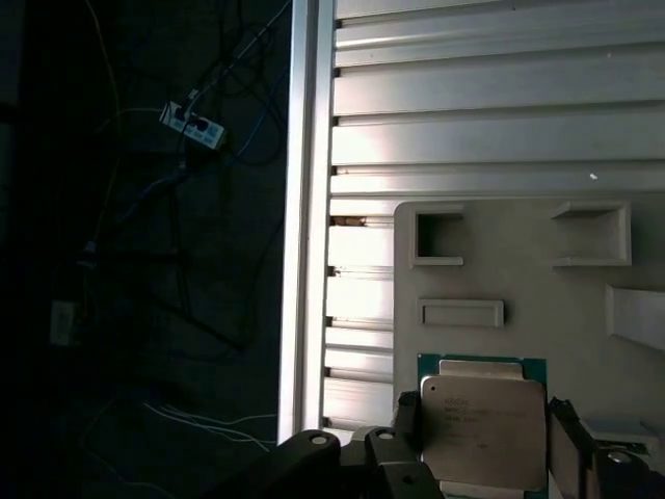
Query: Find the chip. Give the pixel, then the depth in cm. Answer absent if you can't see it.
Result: (483, 427), 13.6 cm
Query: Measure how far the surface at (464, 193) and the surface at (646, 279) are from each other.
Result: Measured point to point, the surface at (464, 193) and the surface at (646, 279) are 12.1 cm apart.
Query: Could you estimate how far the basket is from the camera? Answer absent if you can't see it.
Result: absent
